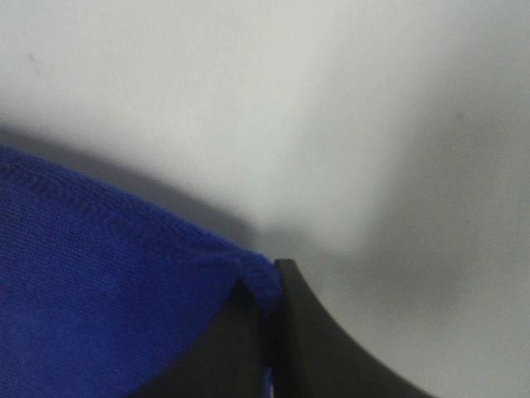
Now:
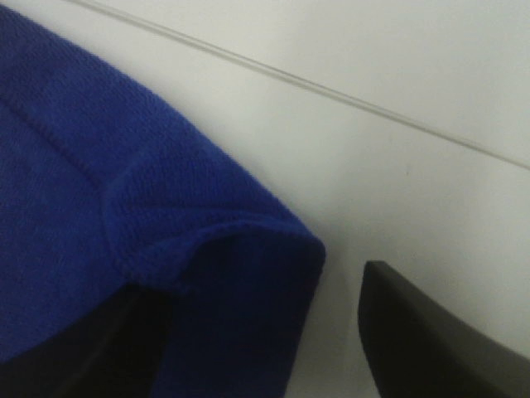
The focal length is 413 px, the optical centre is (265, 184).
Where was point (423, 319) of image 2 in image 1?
on the gripper
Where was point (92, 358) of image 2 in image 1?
on the gripper
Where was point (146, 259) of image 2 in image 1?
moved
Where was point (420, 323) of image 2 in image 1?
on the gripper
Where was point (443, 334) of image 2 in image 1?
on the gripper
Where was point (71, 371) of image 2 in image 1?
on the gripper
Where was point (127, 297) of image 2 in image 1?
on the gripper
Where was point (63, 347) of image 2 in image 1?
on the gripper
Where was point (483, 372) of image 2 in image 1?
on the gripper
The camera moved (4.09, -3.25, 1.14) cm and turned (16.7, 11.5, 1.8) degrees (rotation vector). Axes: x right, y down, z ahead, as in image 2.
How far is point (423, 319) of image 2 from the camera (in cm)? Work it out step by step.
In image 1: it moves with the camera, so can't triangulate
Depth by eye ≈ 8.6 cm
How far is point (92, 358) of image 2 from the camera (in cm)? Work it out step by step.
In image 1: it moves with the camera, so can't triangulate
Depth by eye ≈ 7.1 cm
